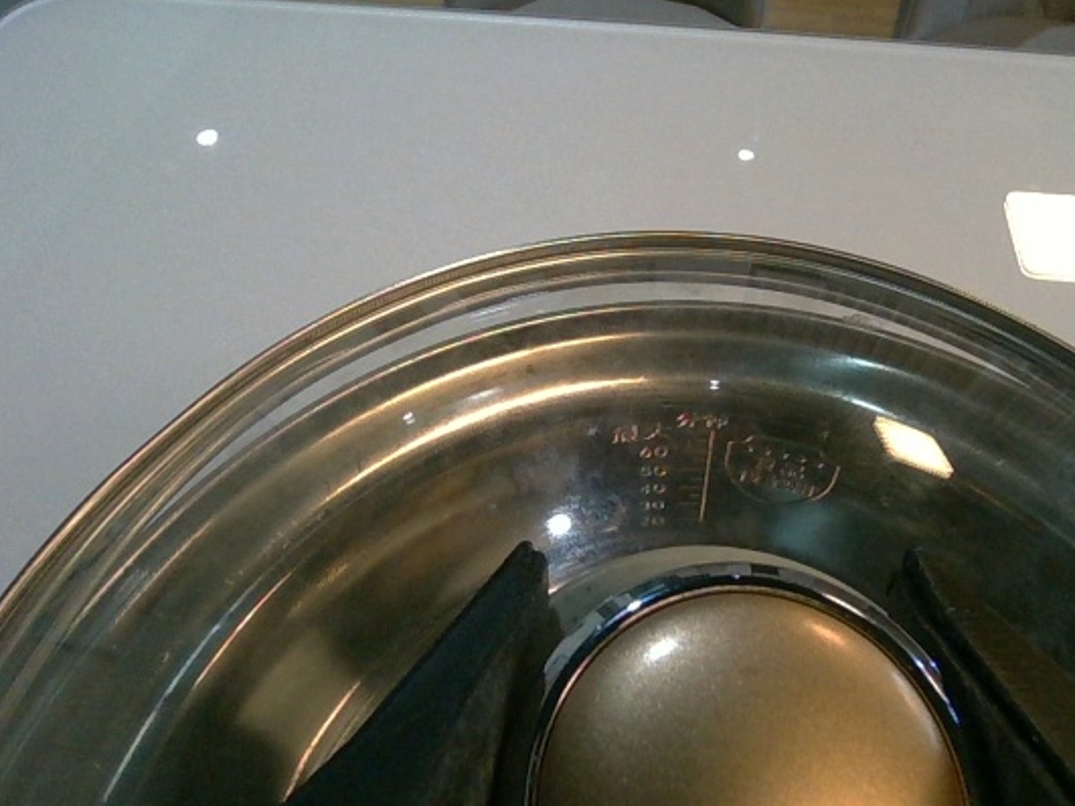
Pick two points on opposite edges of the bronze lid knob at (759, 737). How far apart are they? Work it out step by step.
Actual size ≈ 3.9 cm
Opposite edges: (549, 737), (948, 737)
Apparent size = 948 - 549 = 399 px
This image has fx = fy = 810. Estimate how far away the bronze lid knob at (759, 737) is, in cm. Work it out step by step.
Depth = focal length * actual size / apparent size = 810 * 3.9 / 399 = 7.9 cm
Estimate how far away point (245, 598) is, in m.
0.149
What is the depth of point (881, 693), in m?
0.079
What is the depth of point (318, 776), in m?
0.063
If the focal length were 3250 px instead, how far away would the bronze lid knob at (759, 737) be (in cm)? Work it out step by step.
Depth = focal length * actual size / apparent size = 3250 * 3.9 / 399 = 31.8 cm
